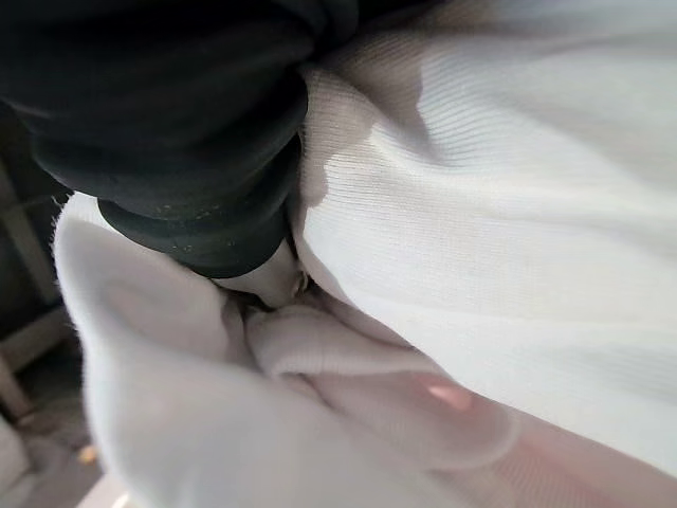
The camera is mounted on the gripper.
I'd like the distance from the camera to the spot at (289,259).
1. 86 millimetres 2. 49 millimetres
1.
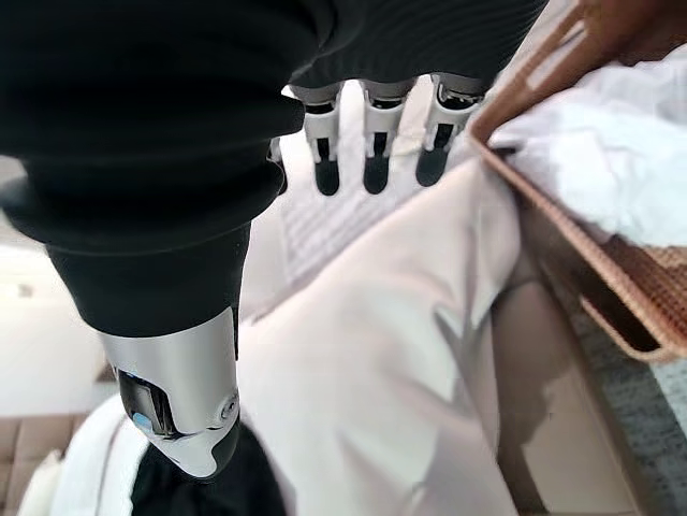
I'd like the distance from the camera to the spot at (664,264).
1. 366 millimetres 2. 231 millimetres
1.
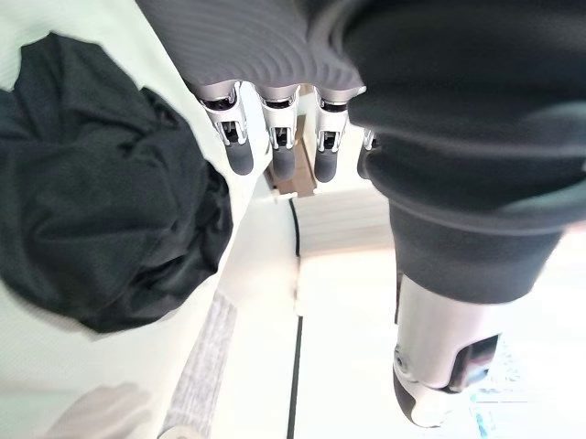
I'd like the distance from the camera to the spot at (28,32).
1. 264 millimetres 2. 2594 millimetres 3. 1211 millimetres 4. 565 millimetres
1.
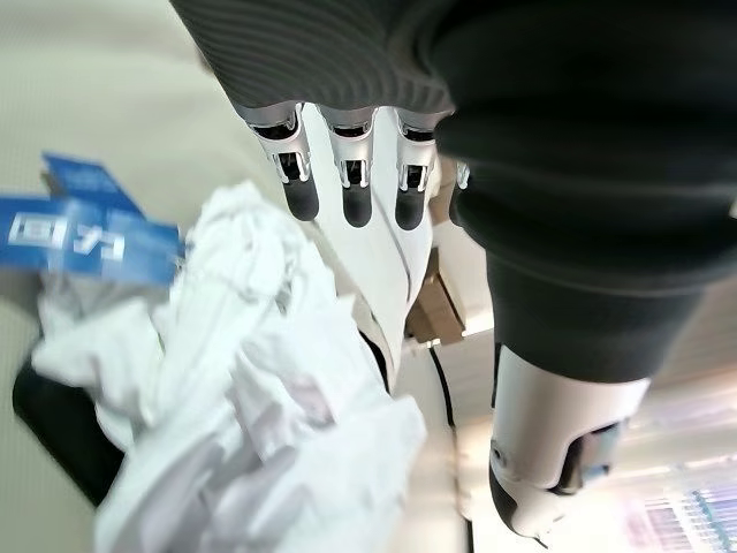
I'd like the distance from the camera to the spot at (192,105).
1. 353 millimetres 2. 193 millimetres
1.
